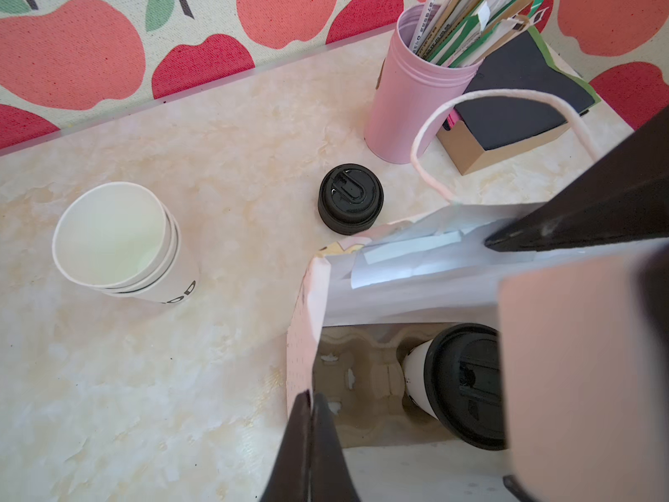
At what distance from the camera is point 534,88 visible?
483 millimetres

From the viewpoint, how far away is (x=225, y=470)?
0.296 meters

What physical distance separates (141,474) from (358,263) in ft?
1.111

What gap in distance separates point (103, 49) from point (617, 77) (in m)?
0.909

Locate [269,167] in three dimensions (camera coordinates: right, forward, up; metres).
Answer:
(-0.101, 0.423, 0.120)

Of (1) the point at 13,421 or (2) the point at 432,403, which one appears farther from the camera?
(1) the point at 13,421

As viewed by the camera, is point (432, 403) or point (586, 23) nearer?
point (432, 403)

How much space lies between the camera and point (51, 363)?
297 millimetres

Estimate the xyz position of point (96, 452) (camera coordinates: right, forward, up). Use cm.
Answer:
(-25.4, 28.0, -20.0)

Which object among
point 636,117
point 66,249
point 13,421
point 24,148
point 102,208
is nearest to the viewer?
point 66,249

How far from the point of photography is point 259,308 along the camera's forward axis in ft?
1.165

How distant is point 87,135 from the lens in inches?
15.46

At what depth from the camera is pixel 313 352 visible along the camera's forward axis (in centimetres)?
9.6

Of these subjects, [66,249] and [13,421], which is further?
[13,421]

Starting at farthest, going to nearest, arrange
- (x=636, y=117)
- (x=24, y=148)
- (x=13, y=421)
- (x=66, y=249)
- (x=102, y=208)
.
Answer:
(x=636, y=117) → (x=24, y=148) → (x=13, y=421) → (x=102, y=208) → (x=66, y=249)

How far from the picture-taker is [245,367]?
331 mm

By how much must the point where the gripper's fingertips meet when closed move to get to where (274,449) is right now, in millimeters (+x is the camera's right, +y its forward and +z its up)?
(-59, 215, -156)

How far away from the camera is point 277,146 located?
1.434 feet

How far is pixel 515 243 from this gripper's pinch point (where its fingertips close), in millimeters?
110

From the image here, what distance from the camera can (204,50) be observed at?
1.445ft

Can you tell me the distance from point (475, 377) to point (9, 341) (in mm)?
495

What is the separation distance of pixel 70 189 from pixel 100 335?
20.6 centimetres

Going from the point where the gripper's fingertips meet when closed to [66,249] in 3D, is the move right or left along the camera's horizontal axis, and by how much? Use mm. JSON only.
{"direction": "left", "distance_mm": 213}

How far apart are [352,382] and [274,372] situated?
0.305 ft

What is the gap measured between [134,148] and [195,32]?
193 mm

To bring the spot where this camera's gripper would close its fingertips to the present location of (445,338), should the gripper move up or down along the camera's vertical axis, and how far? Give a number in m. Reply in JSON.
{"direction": "down", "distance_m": 0.021}

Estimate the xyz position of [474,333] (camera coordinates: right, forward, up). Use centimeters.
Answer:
(11.5, 24.8, -6.4)
